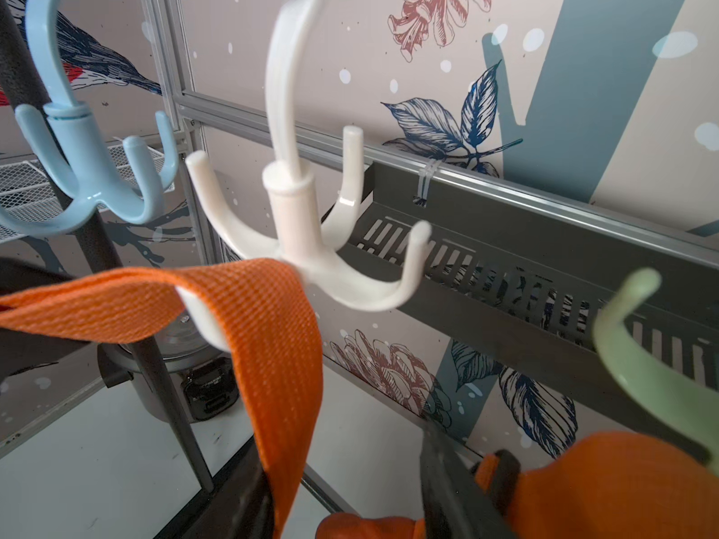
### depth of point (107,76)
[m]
0.440 m

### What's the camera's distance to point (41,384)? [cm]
51.3 cm

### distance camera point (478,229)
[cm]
33.9 cm

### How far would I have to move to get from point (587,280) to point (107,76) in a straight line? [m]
0.682 m

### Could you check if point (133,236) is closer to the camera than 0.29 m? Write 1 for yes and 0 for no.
0

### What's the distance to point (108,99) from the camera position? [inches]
17.7 in

